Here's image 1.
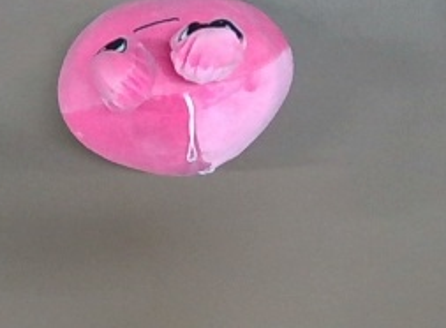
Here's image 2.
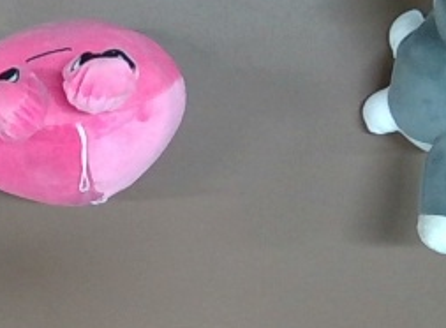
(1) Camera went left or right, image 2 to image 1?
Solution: Left
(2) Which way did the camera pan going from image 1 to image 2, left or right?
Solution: Right
